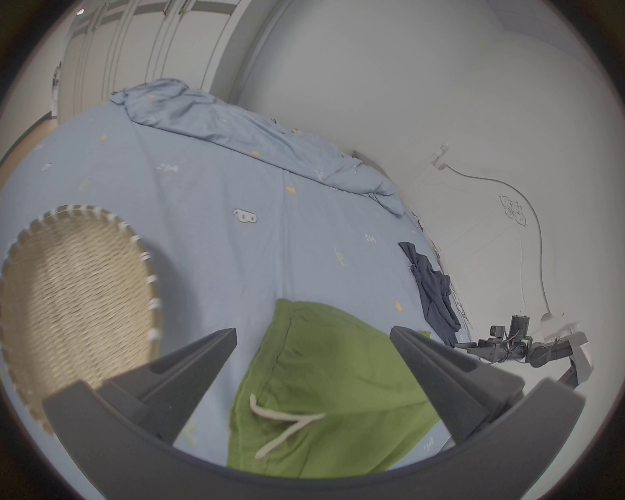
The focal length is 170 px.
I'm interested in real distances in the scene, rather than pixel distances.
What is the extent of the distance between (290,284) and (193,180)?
12.03 inches

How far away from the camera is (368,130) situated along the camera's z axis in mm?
1317

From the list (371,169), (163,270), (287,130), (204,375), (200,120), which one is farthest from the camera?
(371,169)

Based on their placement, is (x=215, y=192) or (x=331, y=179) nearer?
(x=215, y=192)

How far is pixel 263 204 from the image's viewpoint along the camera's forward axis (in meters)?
0.37

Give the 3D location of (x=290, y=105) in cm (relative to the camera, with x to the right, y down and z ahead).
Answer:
(-18.3, -117.1, 110.7)

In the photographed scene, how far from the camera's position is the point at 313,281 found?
1.063ft

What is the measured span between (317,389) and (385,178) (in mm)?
971

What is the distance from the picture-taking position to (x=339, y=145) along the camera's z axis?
4.680 feet

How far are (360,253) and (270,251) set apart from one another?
263mm

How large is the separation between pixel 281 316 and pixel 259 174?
384 millimetres

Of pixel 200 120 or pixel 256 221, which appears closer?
pixel 256 221

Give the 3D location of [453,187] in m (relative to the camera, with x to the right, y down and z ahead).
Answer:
(0.940, -0.417, 0.880)

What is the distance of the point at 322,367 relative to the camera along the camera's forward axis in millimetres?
214

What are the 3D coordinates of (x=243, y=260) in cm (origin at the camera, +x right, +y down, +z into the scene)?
(-11.7, 1.8, 27.1)

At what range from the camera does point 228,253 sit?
26.2 cm

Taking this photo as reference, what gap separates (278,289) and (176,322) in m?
0.16

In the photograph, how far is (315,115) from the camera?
1.19 metres

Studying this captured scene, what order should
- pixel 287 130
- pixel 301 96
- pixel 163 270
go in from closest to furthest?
pixel 163 270, pixel 287 130, pixel 301 96

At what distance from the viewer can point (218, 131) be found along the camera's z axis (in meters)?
0.41

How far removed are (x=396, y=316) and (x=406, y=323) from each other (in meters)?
0.04

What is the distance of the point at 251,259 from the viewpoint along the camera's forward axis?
0.28m
